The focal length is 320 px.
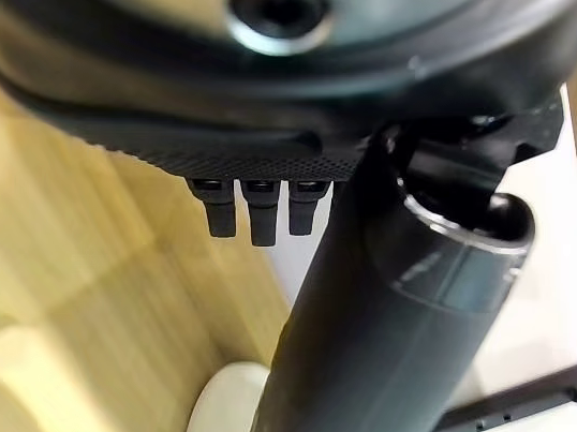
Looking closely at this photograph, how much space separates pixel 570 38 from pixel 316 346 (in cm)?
6.4

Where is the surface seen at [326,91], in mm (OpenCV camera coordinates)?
(6, -19, 51)

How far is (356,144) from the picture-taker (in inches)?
2.55

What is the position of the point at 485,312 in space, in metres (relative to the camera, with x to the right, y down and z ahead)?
(0.033, 0.016, 0.053)

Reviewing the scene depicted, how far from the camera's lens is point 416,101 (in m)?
0.053

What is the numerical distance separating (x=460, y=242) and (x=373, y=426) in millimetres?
43

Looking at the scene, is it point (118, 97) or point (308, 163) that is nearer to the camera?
point (118, 97)

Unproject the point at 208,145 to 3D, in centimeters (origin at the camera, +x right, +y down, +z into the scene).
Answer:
(-1.5, -1.3, 6.4)

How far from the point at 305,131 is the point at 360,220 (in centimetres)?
1.9

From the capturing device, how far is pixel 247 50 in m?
0.048

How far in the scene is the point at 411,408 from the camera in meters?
0.062

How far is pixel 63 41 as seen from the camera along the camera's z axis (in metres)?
0.047

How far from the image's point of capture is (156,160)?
0.076m

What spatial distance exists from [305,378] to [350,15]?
0.066 m

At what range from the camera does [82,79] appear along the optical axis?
52 mm

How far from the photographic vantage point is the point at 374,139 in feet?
0.200

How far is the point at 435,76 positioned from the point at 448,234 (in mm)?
23

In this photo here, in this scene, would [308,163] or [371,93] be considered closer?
[371,93]

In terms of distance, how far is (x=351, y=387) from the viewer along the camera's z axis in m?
0.062

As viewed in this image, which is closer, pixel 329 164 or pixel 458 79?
pixel 458 79

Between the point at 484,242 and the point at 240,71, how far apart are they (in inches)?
1.74
